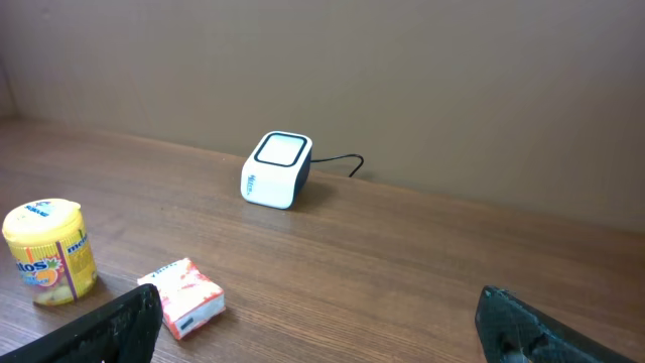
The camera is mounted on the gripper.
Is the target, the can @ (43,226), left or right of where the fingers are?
Easy: left.
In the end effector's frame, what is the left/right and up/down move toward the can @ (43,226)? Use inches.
It's 9.8 inches left and 3.4 inches down.
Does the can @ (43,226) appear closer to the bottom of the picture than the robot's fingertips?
No.
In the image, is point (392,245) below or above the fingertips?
Point (392,245) appears above the fingertips in the image.
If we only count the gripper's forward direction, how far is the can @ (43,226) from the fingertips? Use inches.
Close to 6.8 inches.
